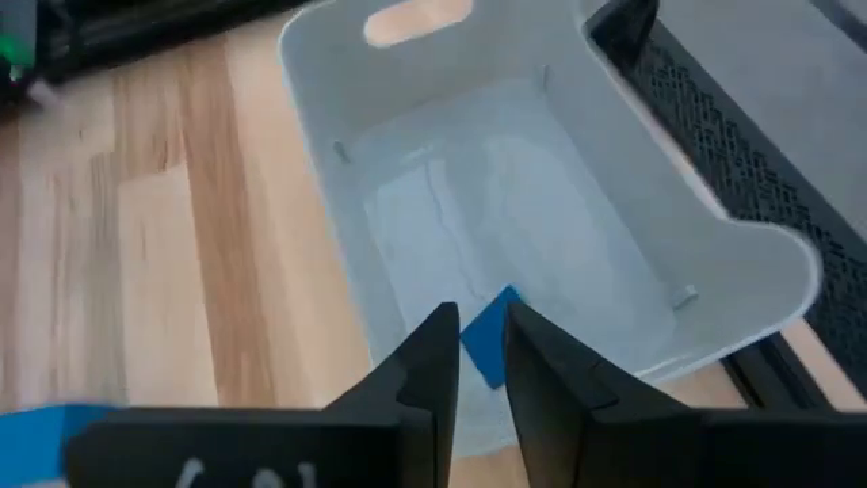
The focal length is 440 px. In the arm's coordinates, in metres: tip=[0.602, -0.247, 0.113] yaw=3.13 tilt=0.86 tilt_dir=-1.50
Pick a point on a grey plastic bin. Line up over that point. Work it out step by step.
Grey plastic bin: pixel (705, 258)
Going straight down, the gripper lands at: (483, 395)
Error right in the picture ≈ 0.091 m
Error up in the picture ≈ 0.045 m
Picture right, in the arm's axes = (cos(yaw), sin(yaw)) = (cos(3.13), sin(3.13)) = (-1.000, 0.012)
Picture up, in the arm's axes = (-sin(yaw), cos(yaw)) = (-0.012, -1.000)
Move = error right * picture right + error up * picture up = 0.091 * (-1.000, 0.012) + 0.045 * (-0.012, -1.000) = (-0.092, -0.044) m
Target = tip + move = (0.602, -0.247) + (-0.092, -0.044) = (0.510, -0.291) m
Length of the move = sqrt((-0.092)^2 + (-0.044)^2) = 0.102 m
Lined up already (within 0.02 m)? 0.102 >= 0.02, so no
